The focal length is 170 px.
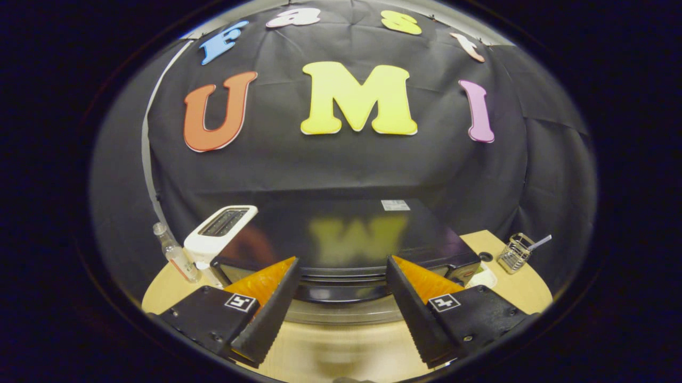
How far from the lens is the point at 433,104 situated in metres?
0.44

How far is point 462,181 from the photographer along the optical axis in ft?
1.69

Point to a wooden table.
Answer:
(330, 351)

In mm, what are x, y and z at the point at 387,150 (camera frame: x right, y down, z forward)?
(121, -148, 479)

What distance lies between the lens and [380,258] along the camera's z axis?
178 mm

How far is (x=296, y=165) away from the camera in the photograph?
47.0 centimetres

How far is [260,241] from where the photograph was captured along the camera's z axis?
207 millimetres

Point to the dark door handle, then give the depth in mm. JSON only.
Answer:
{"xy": [341, 291], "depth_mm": 144}

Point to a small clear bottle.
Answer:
[173,255]

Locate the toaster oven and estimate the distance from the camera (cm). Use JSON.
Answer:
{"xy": [346, 234], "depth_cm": 23.1}

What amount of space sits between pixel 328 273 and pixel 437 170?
50.1 cm

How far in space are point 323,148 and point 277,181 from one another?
171 mm

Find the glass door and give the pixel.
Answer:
(341, 315)

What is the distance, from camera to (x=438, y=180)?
50.8 centimetres

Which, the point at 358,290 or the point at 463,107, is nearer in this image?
the point at 358,290

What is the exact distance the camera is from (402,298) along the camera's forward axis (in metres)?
0.09

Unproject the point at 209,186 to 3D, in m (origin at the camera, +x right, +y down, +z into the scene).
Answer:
(-0.462, -0.030, 0.440)

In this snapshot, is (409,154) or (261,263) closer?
(261,263)

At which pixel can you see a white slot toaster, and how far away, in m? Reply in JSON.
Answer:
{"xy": [221, 234], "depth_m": 0.269}

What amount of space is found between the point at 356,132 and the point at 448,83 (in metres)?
0.45

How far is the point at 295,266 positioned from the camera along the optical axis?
13.3 centimetres

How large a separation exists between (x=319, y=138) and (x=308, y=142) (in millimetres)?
34
